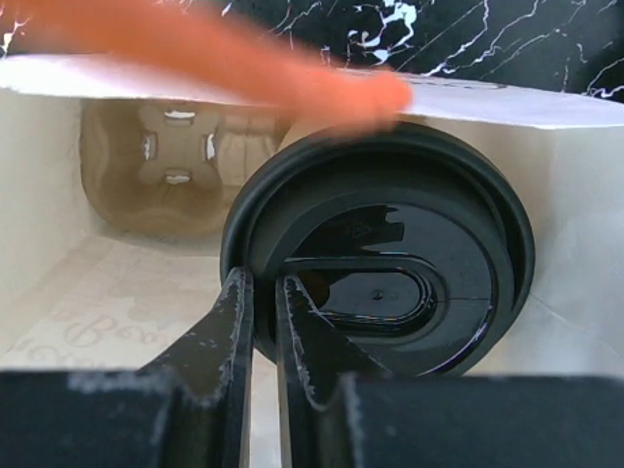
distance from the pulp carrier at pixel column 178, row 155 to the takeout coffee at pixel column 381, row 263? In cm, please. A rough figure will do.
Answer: The 3D distance between the pulp carrier at pixel column 178, row 155 and the takeout coffee at pixel column 381, row 263 comes to 26 centimetres.
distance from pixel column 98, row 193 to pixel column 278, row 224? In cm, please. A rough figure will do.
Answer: The 3D distance between pixel column 98, row 193 and pixel column 278, row 224 comes to 24 centimetres.
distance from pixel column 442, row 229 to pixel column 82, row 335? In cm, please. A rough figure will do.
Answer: The 3D distance between pixel column 442, row 229 and pixel column 82, row 335 comes to 17 centimetres.
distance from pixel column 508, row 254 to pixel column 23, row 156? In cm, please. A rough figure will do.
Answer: The 3D distance between pixel column 508, row 254 and pixel column 23, row 156 comes to 23 centimetres.
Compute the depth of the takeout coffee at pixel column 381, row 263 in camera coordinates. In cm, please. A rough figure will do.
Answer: The estimated depth of the takeout coffee at pixel column 381, row 263 from the camera is 14 centimetres.
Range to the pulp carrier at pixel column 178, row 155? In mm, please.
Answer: From the lens, the pulp carrier at pixel column 178, row 155 is about 369 millimetres away.
